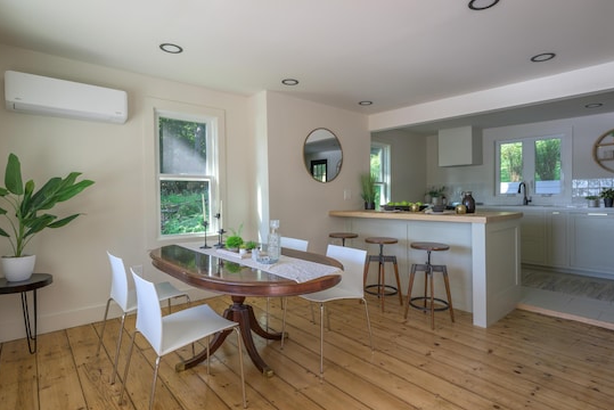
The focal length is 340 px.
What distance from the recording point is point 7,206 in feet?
9.02

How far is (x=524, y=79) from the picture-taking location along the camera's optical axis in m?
3.45

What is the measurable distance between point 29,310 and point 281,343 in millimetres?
2157

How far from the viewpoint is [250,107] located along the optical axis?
419cm

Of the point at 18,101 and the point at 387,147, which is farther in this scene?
the point at 387,147

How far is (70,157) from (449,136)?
5567 mm

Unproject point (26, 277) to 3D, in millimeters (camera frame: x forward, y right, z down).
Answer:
(2572, -2119, 548)

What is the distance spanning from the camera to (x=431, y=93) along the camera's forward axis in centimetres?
396

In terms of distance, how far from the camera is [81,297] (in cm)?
309

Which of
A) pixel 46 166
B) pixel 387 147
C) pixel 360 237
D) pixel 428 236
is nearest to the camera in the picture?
pixel 46 166

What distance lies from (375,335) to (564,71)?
3.01m

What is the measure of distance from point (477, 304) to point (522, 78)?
2.28m

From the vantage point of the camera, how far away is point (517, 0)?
6.81ft

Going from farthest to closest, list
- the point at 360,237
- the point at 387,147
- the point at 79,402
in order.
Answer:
the point at 387,147, the point at 360,237, the point at 79,402

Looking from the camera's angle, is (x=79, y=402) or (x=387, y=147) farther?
(x=387, y=147)

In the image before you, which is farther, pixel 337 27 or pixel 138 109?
pixel 138 109

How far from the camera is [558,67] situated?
10.3 feet

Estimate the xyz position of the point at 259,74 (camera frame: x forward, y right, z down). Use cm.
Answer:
(337, -47, -129)

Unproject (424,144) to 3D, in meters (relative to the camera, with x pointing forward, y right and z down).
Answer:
(6.84, 2.35, -1.22)

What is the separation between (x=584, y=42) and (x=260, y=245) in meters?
2.99

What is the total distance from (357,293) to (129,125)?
267 centimetres

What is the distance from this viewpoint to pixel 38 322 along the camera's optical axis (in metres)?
2.88

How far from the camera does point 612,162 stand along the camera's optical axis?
16.3 ft
